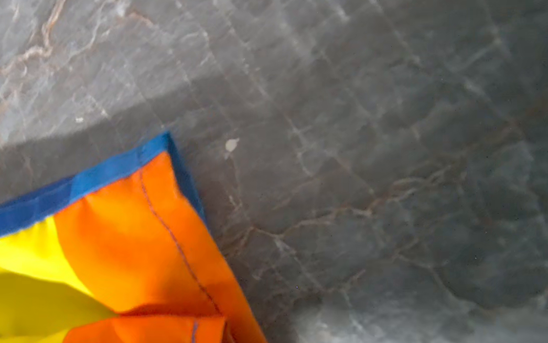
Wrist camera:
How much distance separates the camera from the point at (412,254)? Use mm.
111
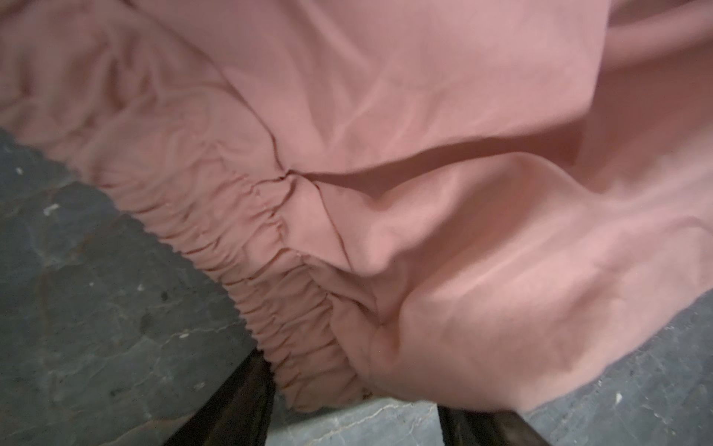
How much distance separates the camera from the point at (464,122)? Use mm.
85
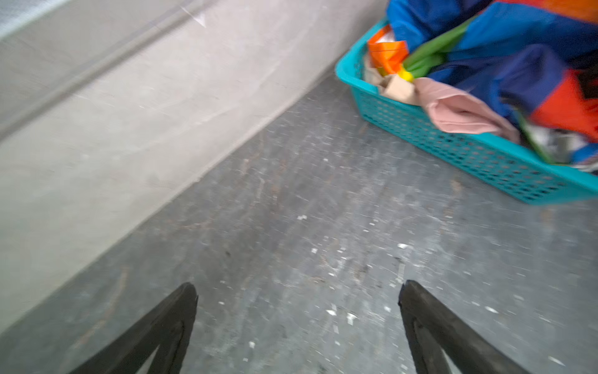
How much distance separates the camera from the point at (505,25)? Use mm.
224
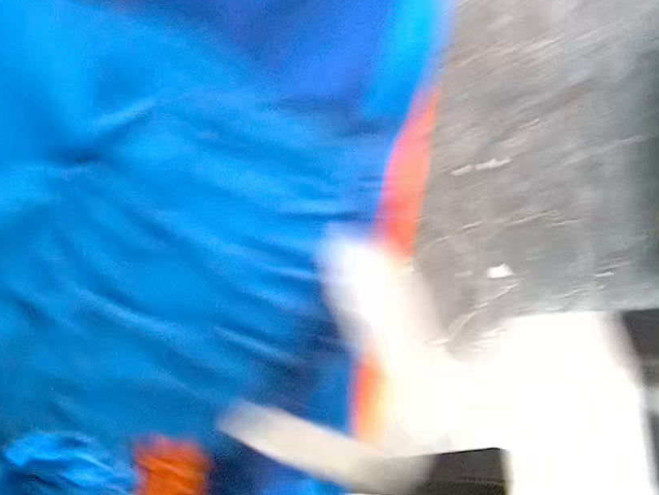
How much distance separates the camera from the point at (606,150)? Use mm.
276
